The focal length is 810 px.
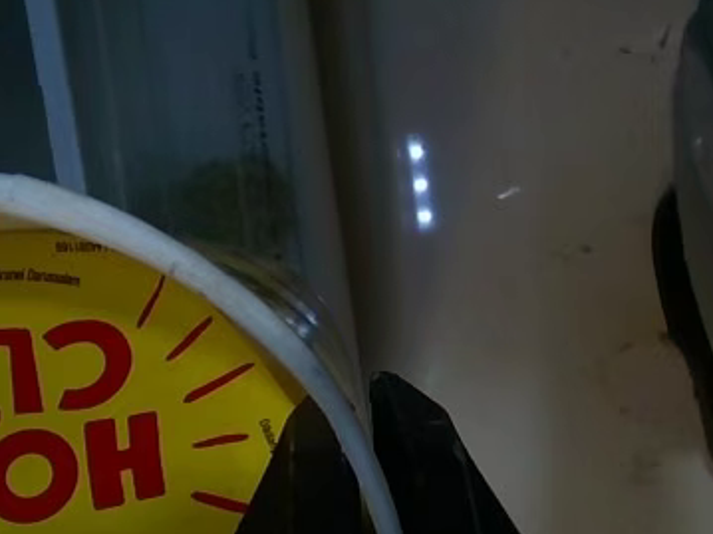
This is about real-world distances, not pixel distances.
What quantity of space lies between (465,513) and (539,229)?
0.539m

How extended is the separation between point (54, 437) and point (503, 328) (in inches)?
20.86

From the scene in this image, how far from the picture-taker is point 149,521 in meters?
0.105

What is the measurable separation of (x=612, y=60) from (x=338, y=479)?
0.554 metres

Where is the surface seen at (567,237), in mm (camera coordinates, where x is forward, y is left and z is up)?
(597, -150, 21)

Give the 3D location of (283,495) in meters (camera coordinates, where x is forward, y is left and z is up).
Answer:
(0.080, 0.007, -0.023)

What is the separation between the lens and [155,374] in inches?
3.95

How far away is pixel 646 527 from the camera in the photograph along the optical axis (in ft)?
1.983

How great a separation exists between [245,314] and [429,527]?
26 millimetres

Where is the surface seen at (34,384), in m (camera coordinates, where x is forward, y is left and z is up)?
(0.101, 0.041, -0.015)

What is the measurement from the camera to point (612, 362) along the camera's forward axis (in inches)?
23.60

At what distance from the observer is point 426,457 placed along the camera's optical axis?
0.082 m

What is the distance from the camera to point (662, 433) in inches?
23.50

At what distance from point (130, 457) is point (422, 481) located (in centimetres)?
4.3

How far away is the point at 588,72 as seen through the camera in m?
0.583

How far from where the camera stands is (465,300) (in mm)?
614

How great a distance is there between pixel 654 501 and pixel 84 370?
583mm

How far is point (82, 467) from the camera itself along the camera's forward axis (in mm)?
102
